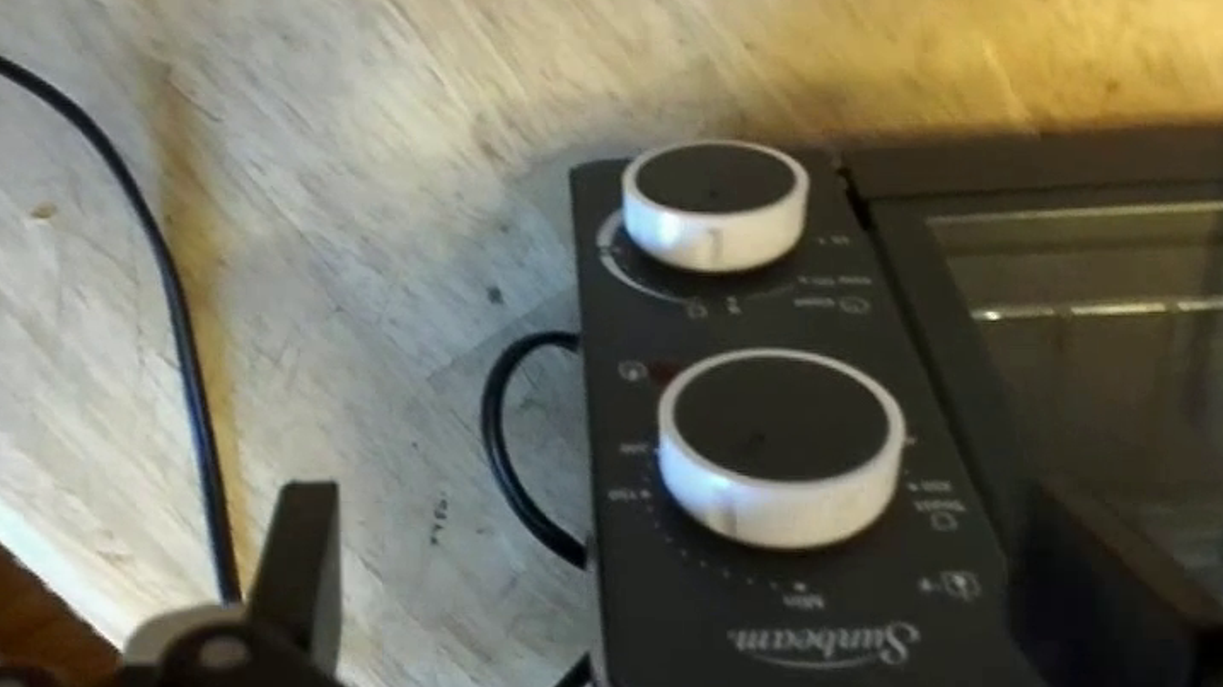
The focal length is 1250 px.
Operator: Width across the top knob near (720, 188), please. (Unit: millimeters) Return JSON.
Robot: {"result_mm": 41}
